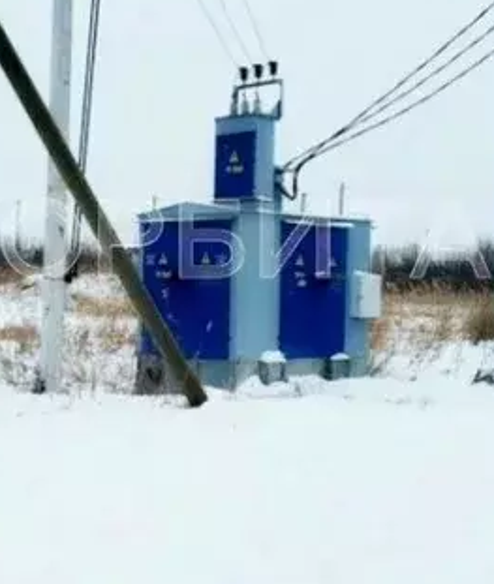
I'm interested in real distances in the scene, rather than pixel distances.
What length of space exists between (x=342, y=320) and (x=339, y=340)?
239 millimetres

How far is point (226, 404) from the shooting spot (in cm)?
789

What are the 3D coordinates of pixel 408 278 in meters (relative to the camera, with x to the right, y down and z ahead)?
(4.75, -0.41, 30.07)

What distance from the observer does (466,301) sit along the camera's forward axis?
73.7ft

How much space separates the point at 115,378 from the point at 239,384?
126cm

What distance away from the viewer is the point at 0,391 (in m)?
7.93

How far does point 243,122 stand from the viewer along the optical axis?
10.4m

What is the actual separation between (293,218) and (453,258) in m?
24.8

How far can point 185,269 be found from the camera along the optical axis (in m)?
10.0

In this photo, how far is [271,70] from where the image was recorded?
10.5 m

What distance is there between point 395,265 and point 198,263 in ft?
90.9

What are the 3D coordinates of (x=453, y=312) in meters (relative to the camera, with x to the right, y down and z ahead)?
(4.10, 0.40, 20.39)

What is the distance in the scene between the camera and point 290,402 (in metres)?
8.23

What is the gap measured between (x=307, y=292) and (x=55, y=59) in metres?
4.00

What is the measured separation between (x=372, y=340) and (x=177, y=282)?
547 cm

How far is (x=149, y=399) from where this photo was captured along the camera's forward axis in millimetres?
8068

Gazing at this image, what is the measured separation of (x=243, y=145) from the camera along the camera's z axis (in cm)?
1029

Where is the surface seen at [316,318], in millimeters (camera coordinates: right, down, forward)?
(744, 280, 10930)
